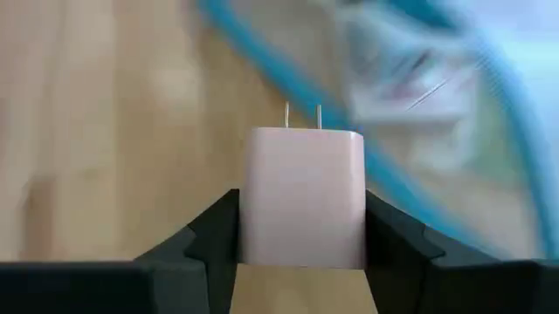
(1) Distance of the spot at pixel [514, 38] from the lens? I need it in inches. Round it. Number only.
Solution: 8
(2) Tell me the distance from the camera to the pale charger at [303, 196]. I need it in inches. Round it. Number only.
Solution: 3
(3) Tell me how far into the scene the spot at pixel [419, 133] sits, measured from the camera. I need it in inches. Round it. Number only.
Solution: 7
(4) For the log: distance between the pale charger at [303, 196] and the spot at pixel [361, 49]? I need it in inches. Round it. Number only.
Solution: 6
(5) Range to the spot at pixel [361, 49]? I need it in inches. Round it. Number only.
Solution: 8
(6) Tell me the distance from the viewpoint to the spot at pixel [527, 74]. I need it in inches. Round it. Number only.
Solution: 8
